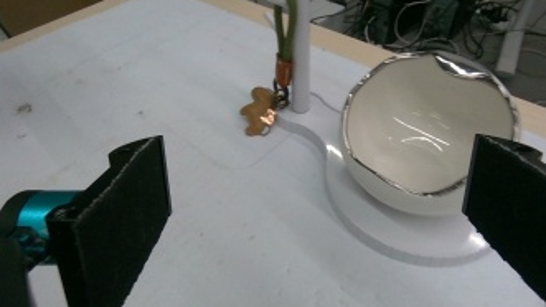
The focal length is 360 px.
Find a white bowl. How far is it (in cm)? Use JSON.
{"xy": [428, 101], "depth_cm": 30.6}
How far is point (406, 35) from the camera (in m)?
1.683
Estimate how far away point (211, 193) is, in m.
0.339
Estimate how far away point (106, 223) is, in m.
0.067
